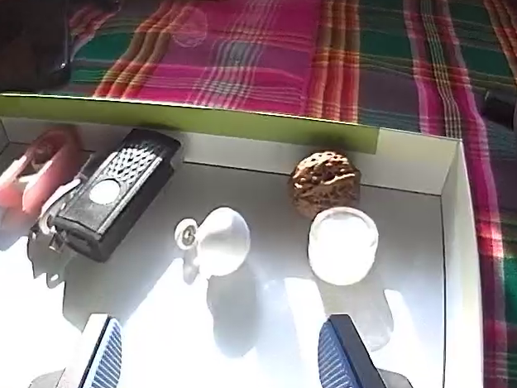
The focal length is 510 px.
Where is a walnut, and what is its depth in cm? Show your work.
Position in the image: (326, 179)
Edge pixels: (290, 193), (357, 170)
Apparent span = √((357 − 290)² + (193 − 170)²) = 71 px
Actual span ≈ 3.0 cm
Depth = focal length × actual span ÷ apparent span = 510 × 3.0 ÷ 71 = 21.5 cm
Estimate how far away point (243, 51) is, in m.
0.319
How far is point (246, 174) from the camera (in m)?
0.244
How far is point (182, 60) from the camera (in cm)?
32.6
